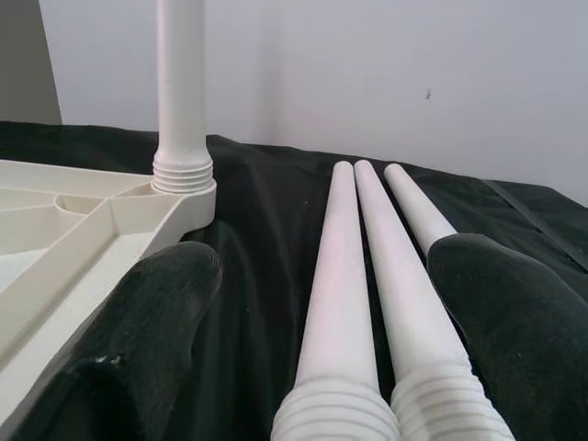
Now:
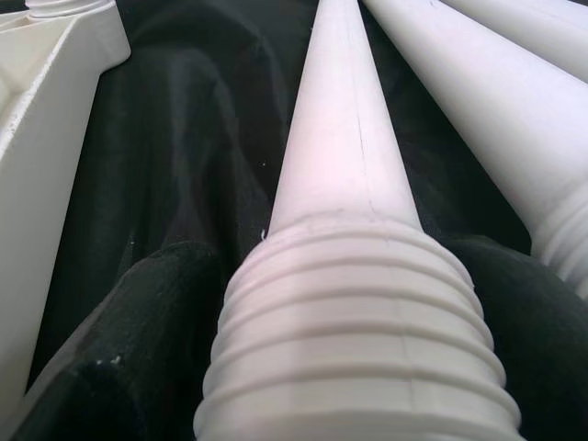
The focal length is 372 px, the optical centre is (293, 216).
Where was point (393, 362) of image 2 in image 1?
out of view
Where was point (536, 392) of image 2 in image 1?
out of view
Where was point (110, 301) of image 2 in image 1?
on the gripper
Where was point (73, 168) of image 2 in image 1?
hidden
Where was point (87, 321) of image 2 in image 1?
on the gripper
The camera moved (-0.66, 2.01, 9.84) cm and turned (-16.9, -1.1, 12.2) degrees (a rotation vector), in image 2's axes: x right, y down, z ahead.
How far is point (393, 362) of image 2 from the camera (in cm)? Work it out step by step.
In image 1: out of view, so can't triangulate
Estimated depth: about 5.5 cm
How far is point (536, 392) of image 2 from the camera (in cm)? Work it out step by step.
In image 1: out of view, so can't triangulate
Estimated depth: about 6.1 cm
